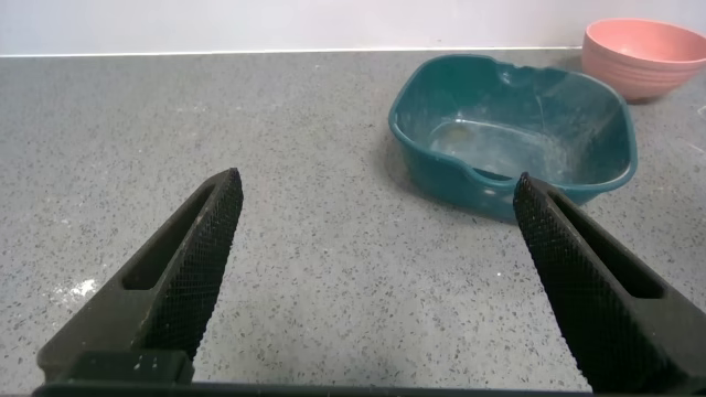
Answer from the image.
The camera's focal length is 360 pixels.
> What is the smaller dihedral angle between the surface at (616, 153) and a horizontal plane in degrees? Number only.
82
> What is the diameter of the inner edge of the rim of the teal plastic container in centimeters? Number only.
20.6
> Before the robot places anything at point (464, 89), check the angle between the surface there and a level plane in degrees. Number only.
75
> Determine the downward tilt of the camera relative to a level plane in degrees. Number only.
46
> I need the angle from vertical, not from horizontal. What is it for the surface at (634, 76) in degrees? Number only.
19
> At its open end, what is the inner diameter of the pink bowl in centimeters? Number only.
12.6
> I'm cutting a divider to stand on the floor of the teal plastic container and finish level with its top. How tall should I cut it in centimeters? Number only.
6.8
